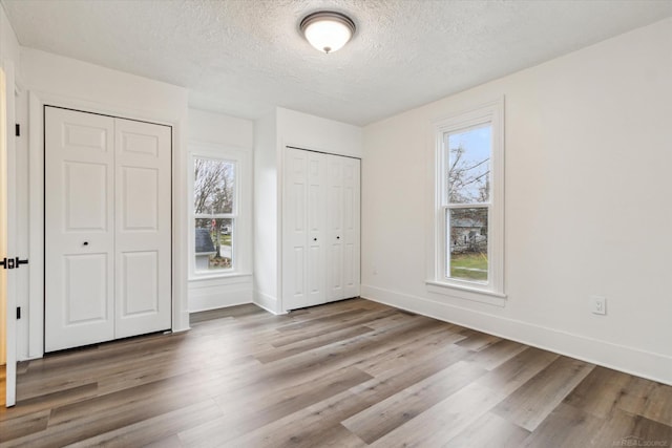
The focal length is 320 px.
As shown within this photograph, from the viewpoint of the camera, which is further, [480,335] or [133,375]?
[480,335]

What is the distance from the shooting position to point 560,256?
2.93m

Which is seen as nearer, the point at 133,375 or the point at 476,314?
the point at 133,375

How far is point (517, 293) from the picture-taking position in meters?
3.22

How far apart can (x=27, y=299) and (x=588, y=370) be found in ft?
15.2

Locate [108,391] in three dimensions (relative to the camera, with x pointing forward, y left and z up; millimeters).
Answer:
(2256, 1579, -1167)

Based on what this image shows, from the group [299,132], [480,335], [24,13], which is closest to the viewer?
[24,13]

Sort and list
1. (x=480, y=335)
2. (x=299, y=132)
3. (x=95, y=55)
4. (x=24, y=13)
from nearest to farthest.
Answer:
1. (x=24, y=13)
2. (x=95, y=55)
3. (x=480, y=335)
4. (x=299, y=132)

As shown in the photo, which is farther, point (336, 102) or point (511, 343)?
point (336, 102)

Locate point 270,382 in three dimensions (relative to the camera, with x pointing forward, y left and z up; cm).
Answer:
(239, 48, -117)

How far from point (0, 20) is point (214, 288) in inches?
125

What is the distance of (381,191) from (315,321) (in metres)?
2.05

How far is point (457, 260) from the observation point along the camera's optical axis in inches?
151

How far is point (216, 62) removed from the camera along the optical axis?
9.72 feet

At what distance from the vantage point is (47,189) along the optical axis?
9.36ft

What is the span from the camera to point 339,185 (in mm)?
4766

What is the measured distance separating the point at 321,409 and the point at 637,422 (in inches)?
73.9

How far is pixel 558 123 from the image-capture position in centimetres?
293

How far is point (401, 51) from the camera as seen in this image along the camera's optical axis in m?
2.77

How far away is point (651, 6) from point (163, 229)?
14.4ft

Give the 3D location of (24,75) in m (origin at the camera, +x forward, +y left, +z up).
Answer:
(2.74, 2.63, 1.26)

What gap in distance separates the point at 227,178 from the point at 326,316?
232 centimetres

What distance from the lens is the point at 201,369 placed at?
258cm
